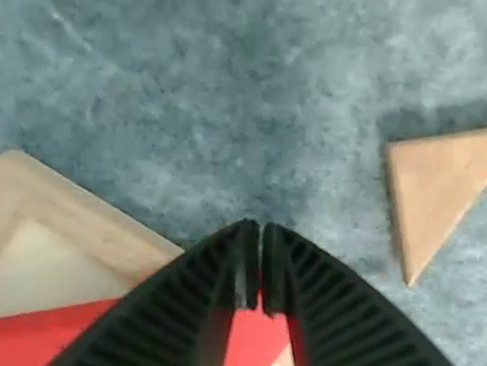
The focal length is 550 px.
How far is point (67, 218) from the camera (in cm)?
12.9
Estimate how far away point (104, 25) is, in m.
0.133
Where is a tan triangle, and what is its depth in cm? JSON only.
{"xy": [441, 173], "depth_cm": 13.1}
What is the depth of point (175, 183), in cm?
13.8
